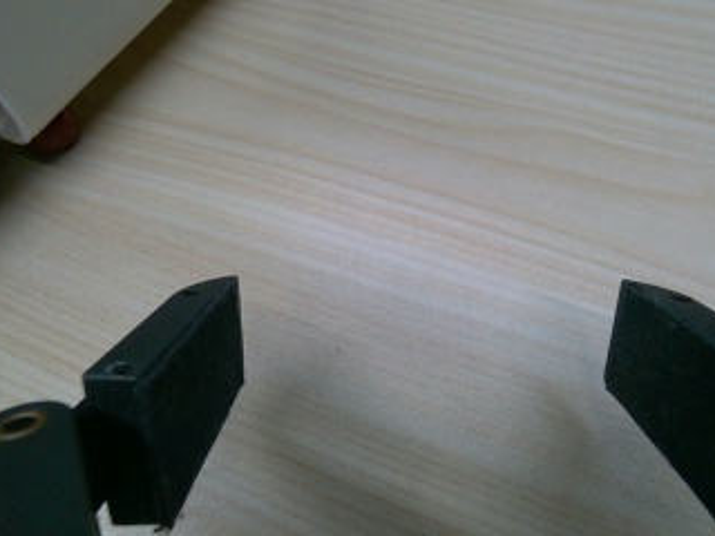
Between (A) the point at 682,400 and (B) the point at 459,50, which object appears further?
(B) the point at 459,50

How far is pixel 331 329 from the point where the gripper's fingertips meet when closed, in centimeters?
2.2

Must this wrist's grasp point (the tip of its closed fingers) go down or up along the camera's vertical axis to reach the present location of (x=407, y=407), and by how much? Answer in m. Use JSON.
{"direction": "down", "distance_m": 0.025}

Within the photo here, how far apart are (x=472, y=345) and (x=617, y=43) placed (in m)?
0.133

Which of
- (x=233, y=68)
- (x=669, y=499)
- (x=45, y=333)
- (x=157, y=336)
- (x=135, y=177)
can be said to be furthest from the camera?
(x=233, y=68)

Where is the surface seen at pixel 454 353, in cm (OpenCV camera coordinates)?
(2.3, 2.0, 11.4)

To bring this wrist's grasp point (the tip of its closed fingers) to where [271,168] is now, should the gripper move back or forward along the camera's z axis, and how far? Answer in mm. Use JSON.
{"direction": "forward", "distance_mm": 32}

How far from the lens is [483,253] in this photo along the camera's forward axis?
0.420 feet

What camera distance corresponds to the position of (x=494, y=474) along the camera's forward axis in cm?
10.1

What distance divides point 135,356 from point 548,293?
0.096 metres

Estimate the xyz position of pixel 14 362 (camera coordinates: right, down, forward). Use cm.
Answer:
(-8.0, 2.2, 11.6)

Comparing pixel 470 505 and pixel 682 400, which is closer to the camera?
pixel 682 400

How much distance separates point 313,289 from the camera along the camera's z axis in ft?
0.406

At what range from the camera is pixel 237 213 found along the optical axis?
136 mm

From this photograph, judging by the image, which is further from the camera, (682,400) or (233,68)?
(233,68)

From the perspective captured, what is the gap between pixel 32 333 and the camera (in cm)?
11.9

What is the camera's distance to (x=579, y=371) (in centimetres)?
11.1

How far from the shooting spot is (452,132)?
0.150 meters

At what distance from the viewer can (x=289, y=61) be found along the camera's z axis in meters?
0.169

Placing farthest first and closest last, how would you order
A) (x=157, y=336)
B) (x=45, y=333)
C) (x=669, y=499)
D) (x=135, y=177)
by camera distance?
(x=135, y=177)
(x=45, y=333)
(x=669, y=499)
(x=157, y=336)

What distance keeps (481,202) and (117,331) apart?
0.330 ft

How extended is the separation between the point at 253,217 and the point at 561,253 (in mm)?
84

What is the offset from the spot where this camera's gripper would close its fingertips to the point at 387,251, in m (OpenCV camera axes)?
(-0.005, -0.011, 0.017)

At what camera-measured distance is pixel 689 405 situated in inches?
2.77

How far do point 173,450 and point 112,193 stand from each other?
0.098 m

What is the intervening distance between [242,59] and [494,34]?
0.299ft

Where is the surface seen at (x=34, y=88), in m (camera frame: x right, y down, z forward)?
(-0.080, -0.045, 0.123)
